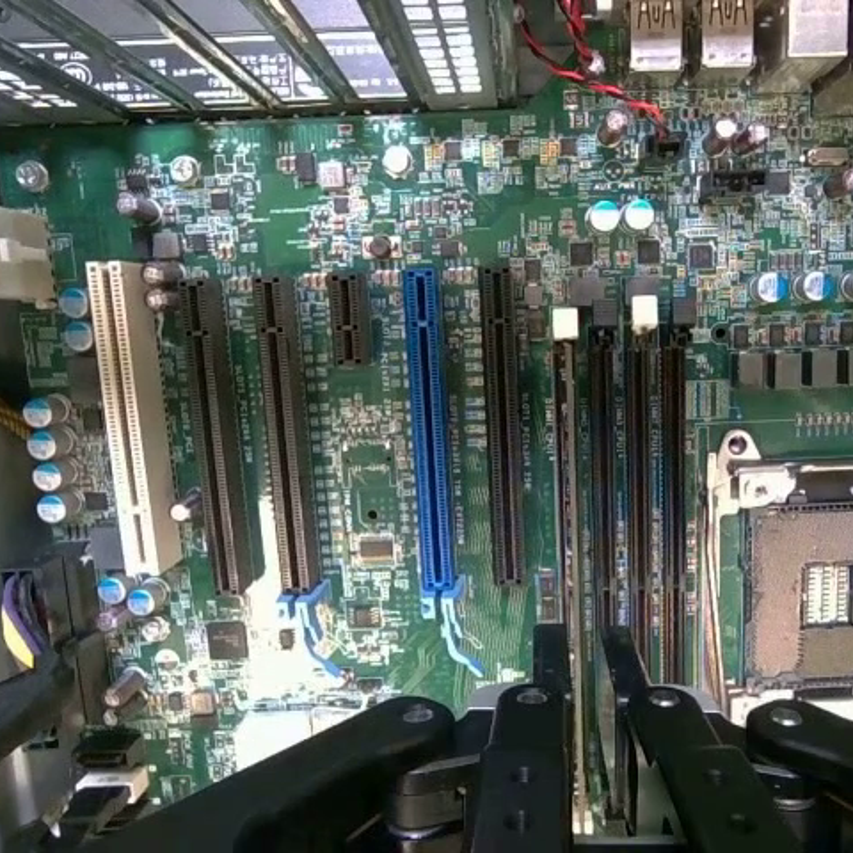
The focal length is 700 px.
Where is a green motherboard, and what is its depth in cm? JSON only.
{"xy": [374, 500], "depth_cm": 20.7}
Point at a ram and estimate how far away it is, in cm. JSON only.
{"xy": [569, 535], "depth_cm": 20.6}
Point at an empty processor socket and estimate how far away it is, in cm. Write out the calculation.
Location: (834, 576)
Opposite edges: (830, 505), (830, 685)
Size in pixels = 685 − 505 = 180 px
Actual size ≈ 5.7 cm
Distance = focal length × actual size ÷ size in pixels = 700 × 5.7 ÷ 180 = 22.2 cm
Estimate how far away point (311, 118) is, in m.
0.190
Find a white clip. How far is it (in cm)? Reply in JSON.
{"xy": [566, 324], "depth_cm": 18.1}
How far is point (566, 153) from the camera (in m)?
0.192
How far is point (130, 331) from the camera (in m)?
0.184
